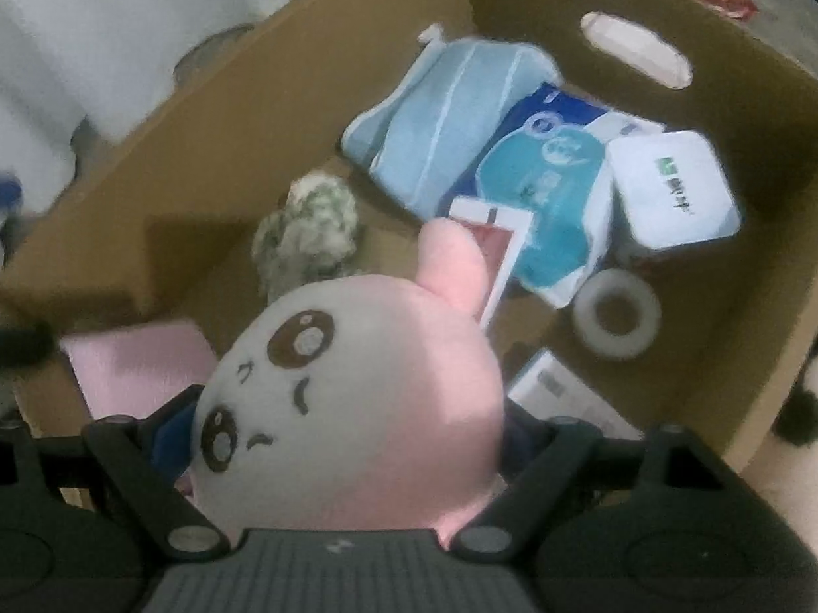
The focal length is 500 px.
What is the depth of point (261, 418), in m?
0.101
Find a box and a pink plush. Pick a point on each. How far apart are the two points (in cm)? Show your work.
Box: pixel (150, 236), depth ≈ 24.9 cm
Pink plush: pixel (352, 409), depth ≈ 9.4 cm
Offset in the image plane ≈ 11.0 cm
Depth offset = 24.9 − 9.4 = 15.5 cm
Total distance = √(offset in the image plane² + depth offset²) = √(11.0² + 15.5²) = 19.0 cm
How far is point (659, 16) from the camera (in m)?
0.205
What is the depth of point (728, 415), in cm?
14.5
